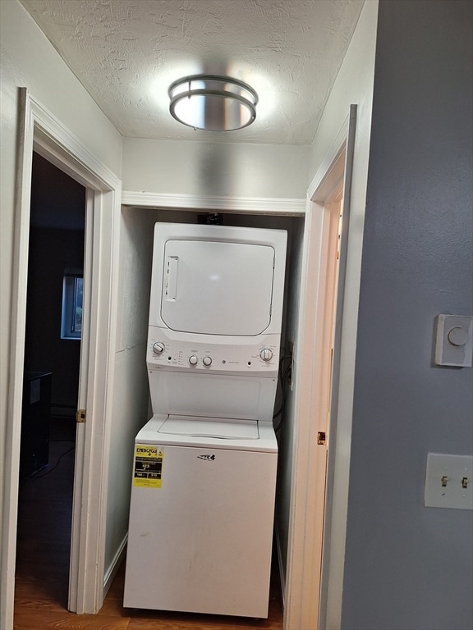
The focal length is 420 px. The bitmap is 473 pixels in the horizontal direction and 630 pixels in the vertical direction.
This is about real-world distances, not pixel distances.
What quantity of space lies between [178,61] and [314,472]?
65.0 inches

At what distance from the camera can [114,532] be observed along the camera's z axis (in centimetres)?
224

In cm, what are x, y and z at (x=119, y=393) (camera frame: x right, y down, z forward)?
(-60, 40, 215)

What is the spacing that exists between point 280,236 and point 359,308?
4.02 ft

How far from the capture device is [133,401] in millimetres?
2434

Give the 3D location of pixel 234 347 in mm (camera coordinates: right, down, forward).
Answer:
(-10, 163, 2100)

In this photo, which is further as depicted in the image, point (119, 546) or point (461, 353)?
point (119, 546)

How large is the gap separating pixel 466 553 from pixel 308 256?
122 centimetres

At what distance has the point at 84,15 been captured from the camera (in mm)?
1121

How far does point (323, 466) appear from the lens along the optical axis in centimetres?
183

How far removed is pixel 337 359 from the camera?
1084mm

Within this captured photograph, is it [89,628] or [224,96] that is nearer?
[224,96]

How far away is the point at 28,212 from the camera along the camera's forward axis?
116 centimetres

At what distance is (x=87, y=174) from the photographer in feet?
5.41

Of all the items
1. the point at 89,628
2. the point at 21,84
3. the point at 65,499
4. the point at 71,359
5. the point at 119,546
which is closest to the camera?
the point at 21,84

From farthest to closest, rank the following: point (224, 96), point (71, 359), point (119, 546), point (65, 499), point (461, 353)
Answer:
1. point (71, 359)
2. point (65, 499)
3. point (119, 546)
4. point (224, 96)
5. point (461, 353)

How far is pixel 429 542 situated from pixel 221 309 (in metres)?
1.38

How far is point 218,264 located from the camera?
2.09m

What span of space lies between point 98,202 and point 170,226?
368 mm

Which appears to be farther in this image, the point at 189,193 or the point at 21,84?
the point at 189,193

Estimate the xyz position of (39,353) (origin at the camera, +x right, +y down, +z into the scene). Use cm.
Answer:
(-246, 49, 523)

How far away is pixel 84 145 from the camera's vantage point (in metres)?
1.55

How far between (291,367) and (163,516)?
981 mm
